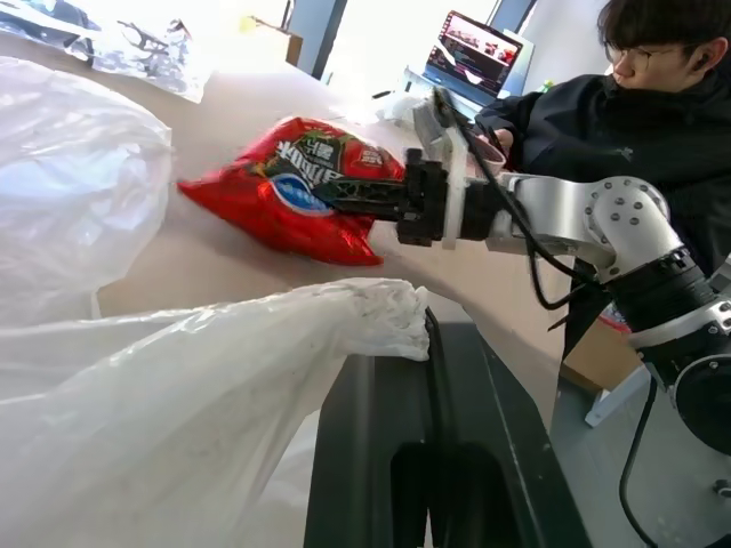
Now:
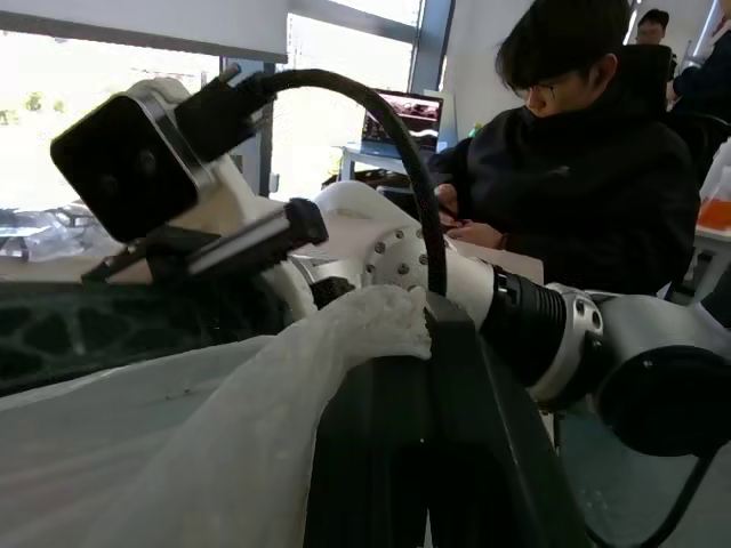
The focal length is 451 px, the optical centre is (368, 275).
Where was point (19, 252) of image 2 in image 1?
[85, 56]
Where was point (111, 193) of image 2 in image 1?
moved
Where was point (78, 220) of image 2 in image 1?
[148, 43]
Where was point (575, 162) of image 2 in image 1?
[642, 147]
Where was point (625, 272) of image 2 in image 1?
hidden
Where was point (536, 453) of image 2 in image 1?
on the gripper
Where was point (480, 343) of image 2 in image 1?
on the gripper
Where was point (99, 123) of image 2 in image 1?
out of view
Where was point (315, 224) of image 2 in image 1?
moved
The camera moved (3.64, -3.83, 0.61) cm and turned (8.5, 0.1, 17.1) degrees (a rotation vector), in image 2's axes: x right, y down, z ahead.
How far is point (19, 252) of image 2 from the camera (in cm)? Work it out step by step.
In image 1: (85, 56)
Lens distortion: too large to triangulate
Depth by eye ≈ 49.3 cm
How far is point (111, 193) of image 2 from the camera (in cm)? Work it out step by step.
In image 1: it moved, so can't triangulate
Depth by eye ≈ 13.9 cm
